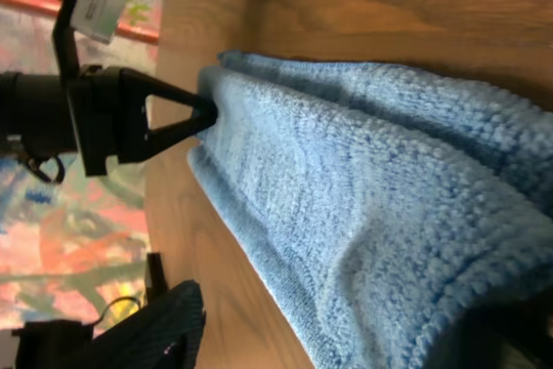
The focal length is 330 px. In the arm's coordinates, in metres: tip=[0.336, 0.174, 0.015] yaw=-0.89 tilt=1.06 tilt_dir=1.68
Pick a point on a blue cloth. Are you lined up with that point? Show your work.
Blue cloth: at (385, 172)
Going straight down, the gripper lands at: (353, 298)
Error right in the picture ≈ 0.012 m
Error up in the picture ≈ 0.038 m
Picture right, in the arm's axes = (cos(yaw), sin(yaw)) = (cos(-0.89), sin(-0.89)) = (0.629, -0.777)
Picture up, in the arm's axes = (-sin(yaw), cos(yaw)) = (0.777, 0.629)
Move = error right × picture right + error up × picture up = 0.012 × (0.629, -0.777) + 0.038 × (0.777, 0.629) = (0.037, 0.015) m
Goal = tip + move = (0.336, 0.174) + (0.037, 0.015) = (0.373, 0.189) m
Length of the move = √(0.037² + 0.015²) = 0.040 m
Lined up (within 0.02 m)? 0.040 ≥ 0.02, so no
